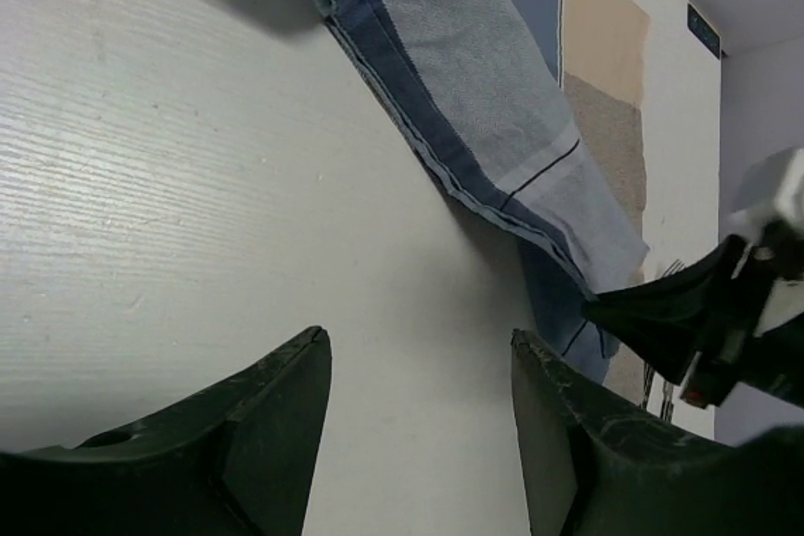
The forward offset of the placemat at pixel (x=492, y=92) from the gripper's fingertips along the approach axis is 0.263m.
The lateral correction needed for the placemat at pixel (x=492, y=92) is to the right.
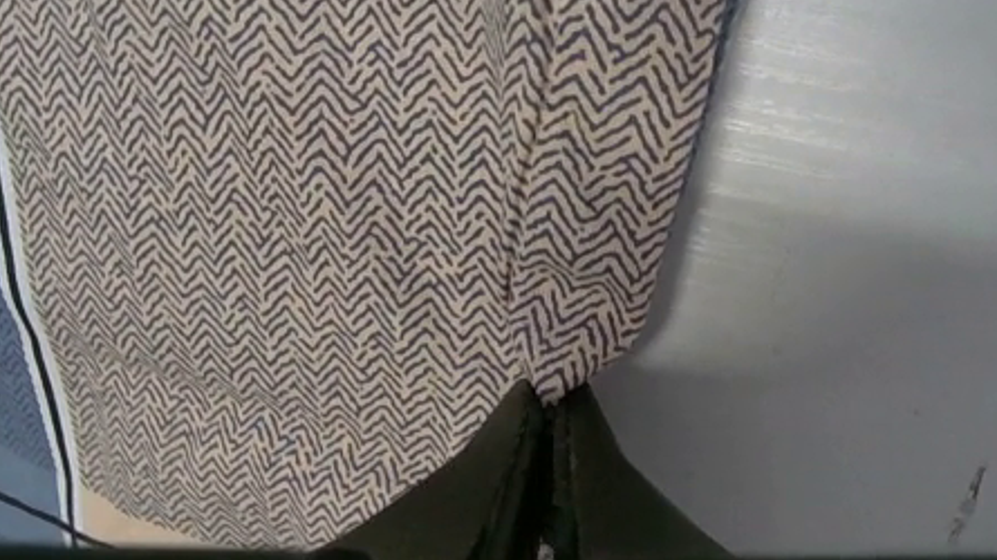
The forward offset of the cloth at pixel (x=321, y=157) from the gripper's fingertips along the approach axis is 0.027m.
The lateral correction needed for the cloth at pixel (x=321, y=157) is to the left.
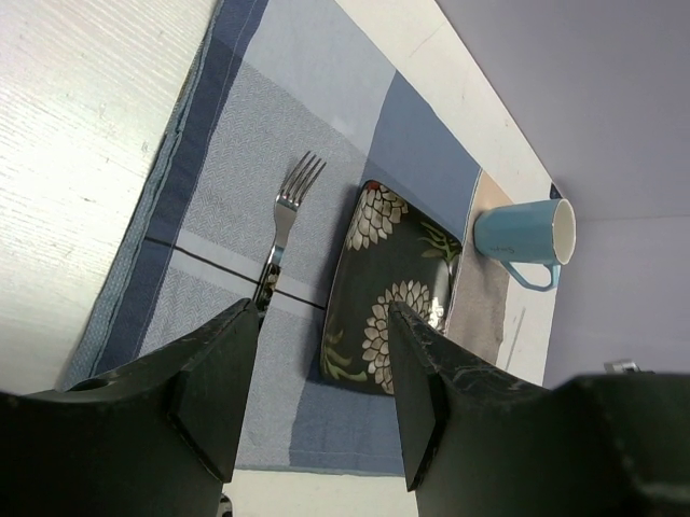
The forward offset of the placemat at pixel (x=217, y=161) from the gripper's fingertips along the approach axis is 0.175m.
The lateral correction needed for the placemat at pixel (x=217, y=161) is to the left.
